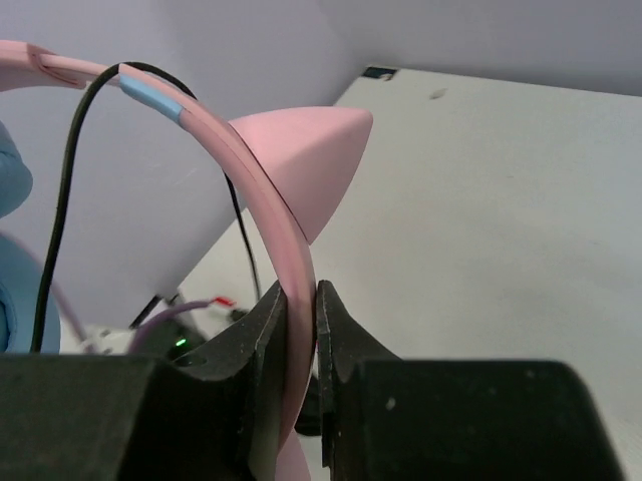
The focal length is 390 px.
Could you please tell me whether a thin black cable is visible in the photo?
Yes, it is.
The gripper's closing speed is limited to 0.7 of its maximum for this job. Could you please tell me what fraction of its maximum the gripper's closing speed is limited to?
The gripper's closing speed is limited to 0.7 of its maximum.
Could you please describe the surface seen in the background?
It is a plain, pale tabletop with little on most of it.
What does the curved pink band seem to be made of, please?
Smooth plastic, by the look of it
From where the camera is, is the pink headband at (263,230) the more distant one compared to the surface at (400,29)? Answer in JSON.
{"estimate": false}
